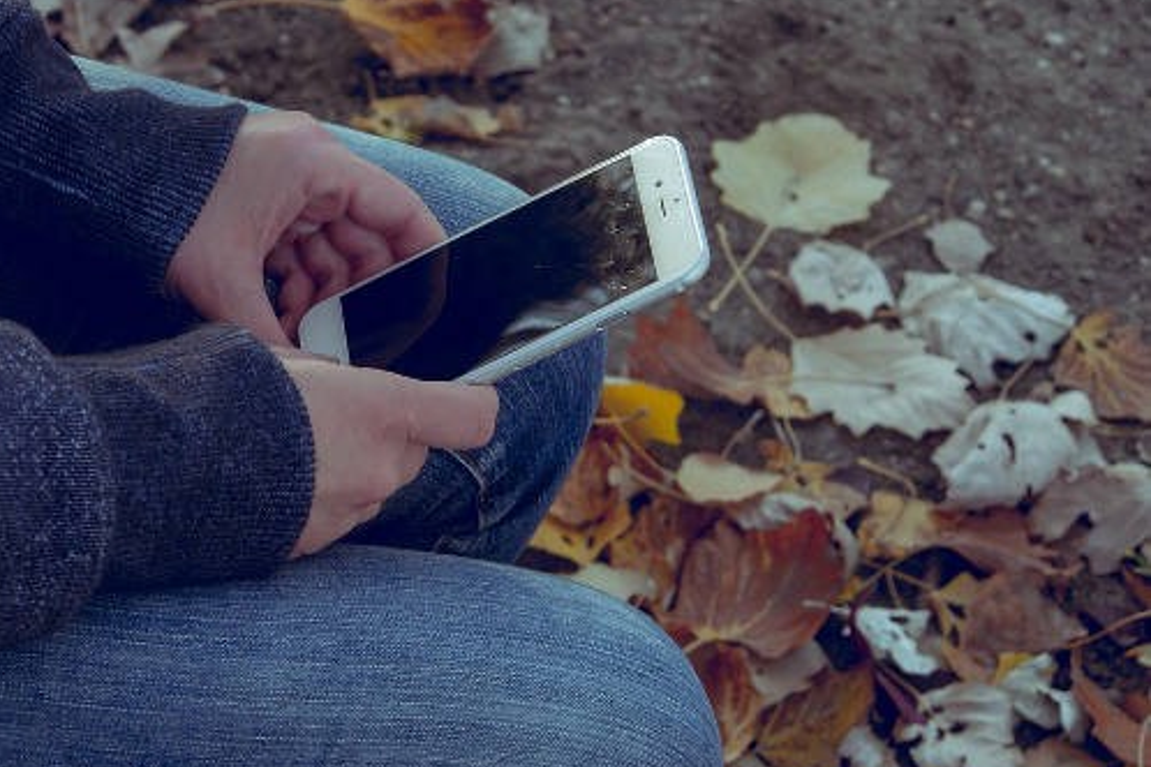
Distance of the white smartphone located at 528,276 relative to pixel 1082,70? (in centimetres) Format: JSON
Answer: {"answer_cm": 48.0}
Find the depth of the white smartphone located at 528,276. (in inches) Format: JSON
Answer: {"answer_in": 35.2}
